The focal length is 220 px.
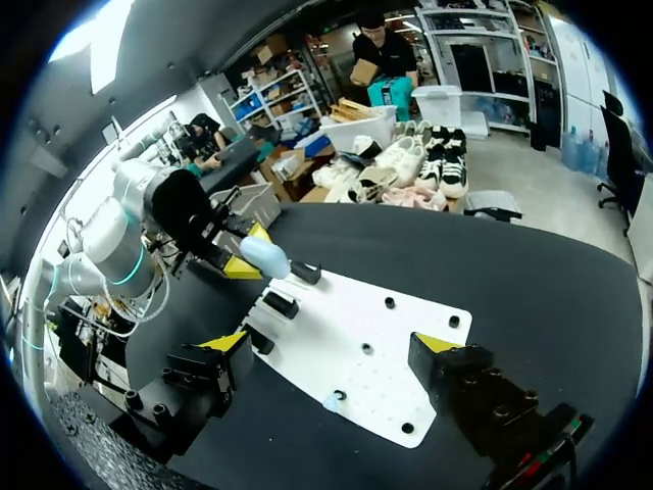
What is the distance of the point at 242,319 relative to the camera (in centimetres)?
33.2

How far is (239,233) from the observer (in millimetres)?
226

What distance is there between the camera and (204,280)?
0.459 metres

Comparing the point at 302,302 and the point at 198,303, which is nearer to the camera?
the point at 302,302

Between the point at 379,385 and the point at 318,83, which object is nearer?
the point at 379,385

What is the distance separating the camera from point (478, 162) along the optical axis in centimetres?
159.9

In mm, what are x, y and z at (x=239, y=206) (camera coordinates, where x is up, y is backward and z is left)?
(154, -615, 286)

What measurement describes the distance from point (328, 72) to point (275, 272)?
370.2 centimetres

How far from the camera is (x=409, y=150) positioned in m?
0.823

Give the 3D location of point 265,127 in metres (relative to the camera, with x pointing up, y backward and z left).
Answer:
(2.661, -3.716, 1.343)

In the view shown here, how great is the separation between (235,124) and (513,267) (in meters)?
5.528

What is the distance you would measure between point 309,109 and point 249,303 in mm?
3719

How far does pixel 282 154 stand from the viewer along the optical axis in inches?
79.38

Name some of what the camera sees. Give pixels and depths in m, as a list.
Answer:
- board [357, 346]: 0.229 m
- case [265, 256]: 0.188 m

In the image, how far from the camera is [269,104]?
3151 millimetres

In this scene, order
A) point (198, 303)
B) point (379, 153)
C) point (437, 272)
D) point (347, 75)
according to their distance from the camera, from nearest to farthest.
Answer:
point (437, 272) → point (198, 303) → point (379, 153) → point (347, 75)

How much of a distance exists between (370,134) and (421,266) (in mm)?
952

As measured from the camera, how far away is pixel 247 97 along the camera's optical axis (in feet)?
10.668
